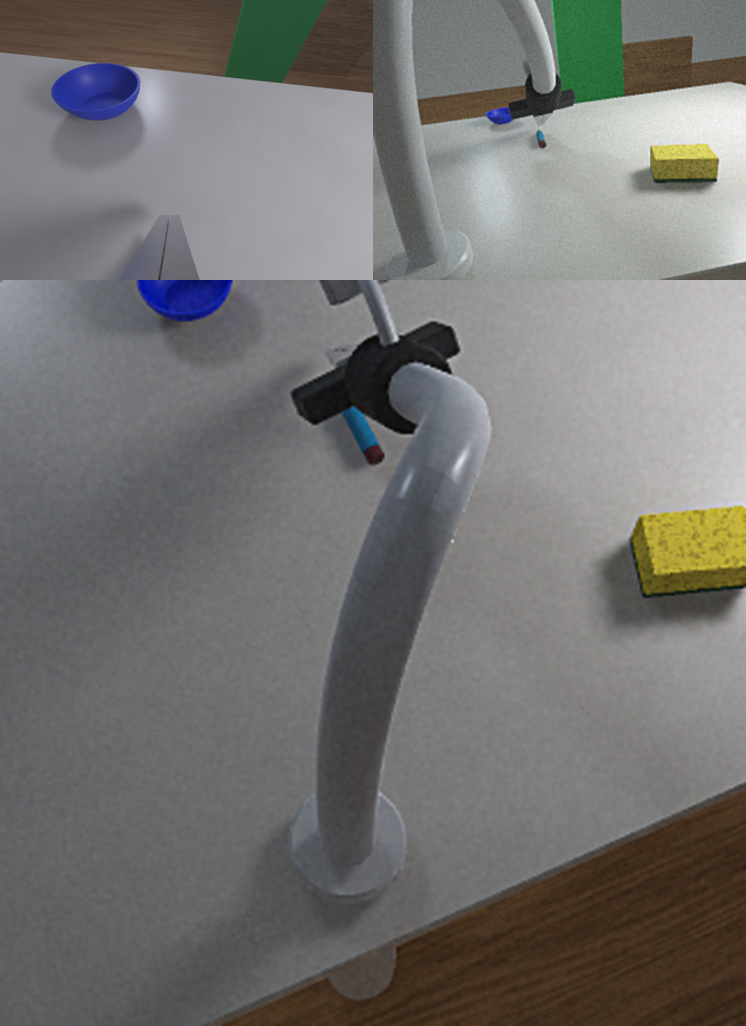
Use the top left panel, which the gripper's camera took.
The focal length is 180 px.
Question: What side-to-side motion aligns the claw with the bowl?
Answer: left 10.0 centimeters

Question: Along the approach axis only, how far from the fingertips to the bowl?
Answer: about 12.6 centimeters

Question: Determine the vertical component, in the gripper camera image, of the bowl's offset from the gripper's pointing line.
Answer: up 9.5 centimeters

